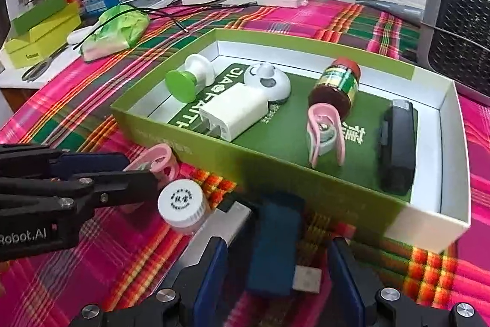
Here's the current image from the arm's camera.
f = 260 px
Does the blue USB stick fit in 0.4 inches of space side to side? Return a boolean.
False

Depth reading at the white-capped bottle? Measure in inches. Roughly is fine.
5 inches

